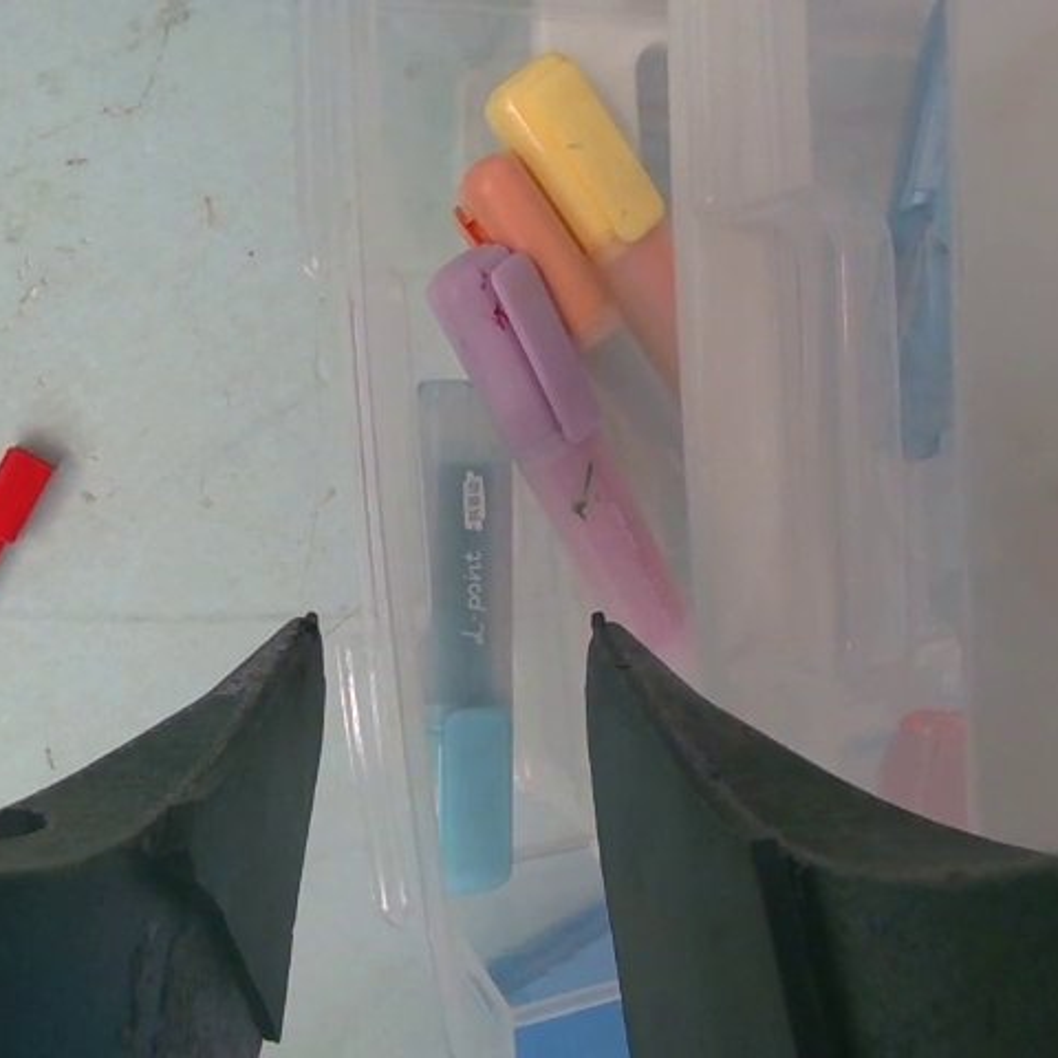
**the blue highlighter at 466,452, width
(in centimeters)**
1.8

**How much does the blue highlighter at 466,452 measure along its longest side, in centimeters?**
11.6

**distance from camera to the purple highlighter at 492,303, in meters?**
0.198

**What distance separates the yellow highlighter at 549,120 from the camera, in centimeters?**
20.8

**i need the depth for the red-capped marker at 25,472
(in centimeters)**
25.5

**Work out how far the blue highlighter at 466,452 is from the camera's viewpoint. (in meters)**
0.210

